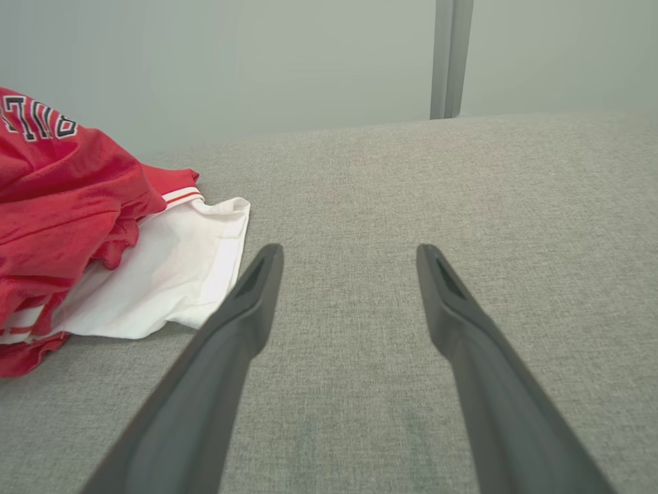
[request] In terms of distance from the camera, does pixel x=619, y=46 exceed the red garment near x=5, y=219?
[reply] Yes
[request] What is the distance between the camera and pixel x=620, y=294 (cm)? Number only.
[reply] 17.8
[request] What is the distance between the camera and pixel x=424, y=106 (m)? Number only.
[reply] 0.698
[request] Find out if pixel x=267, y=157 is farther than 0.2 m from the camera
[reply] Yes
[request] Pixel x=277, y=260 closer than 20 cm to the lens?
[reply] Yes
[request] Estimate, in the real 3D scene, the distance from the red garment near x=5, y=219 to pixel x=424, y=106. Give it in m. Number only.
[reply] 0.711
